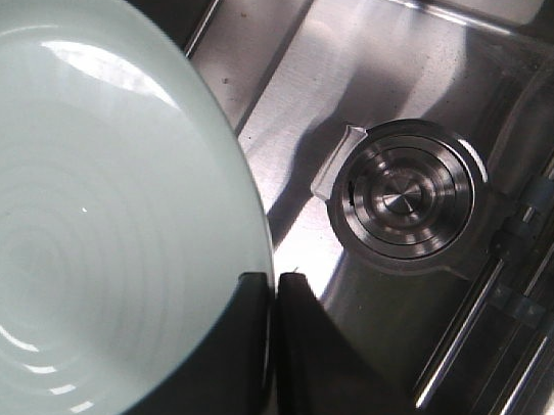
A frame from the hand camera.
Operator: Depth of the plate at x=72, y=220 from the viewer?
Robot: ~16.5 cm
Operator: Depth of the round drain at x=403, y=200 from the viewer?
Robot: ~42.9 cm
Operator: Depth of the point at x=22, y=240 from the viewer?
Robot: ~17.1 cm
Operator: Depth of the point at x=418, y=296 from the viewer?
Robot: ~41.6 cm
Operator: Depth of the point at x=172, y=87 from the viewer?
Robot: ~13.5 cm
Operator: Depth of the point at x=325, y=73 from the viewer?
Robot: ~47.7 cm
